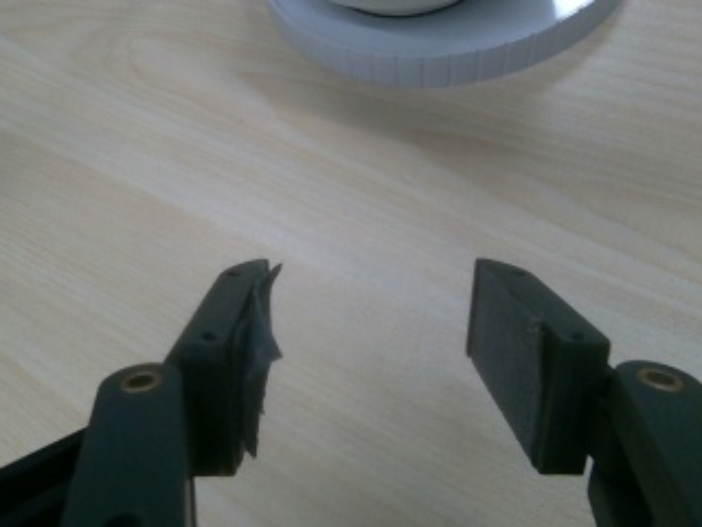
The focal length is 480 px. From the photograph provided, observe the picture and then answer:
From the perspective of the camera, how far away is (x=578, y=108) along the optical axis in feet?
0.577

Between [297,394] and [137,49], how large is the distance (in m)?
0.189

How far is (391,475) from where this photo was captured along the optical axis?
136mm

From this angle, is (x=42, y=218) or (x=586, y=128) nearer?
(x=586, y=128)

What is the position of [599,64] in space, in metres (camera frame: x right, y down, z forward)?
(0.093, -0.074, 0.182)

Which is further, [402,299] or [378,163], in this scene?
[378,163]

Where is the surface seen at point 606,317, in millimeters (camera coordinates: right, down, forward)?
(76, 16, 145)

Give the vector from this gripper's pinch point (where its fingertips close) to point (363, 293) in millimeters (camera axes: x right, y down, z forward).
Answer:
(0, 3, 47)

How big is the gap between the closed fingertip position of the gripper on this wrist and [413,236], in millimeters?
58

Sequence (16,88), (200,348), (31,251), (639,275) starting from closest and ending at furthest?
1. (200,348)
2. (639,275)
3. (31,251)
4. (16,88)

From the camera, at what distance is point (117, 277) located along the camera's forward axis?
0.584ft

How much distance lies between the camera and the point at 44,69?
23.5 cm

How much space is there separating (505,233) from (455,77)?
68 mm

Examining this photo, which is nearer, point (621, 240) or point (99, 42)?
point (621, 240)

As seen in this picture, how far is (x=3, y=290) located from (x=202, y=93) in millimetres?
117

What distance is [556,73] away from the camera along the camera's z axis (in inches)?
7.23

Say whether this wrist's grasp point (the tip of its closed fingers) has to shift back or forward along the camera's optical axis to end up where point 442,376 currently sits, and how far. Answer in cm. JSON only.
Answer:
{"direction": "forward", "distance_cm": 3.3}

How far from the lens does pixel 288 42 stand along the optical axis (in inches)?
8.34

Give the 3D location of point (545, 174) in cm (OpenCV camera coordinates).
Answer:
(6.7, -3.1, 16.7)

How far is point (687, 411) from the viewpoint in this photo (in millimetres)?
62

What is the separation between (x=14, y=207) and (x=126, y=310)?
83 mm

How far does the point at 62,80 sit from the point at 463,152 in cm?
19.9

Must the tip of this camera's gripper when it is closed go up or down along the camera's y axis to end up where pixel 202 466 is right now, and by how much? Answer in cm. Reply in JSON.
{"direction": "down", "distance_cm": 2.6}

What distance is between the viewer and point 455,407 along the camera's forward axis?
141 millimetres

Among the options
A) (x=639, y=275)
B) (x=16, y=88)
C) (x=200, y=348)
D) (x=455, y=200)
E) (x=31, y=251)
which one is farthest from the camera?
(x=16, y=88)

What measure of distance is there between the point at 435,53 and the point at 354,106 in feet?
0.119

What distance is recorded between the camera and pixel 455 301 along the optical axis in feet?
0.505
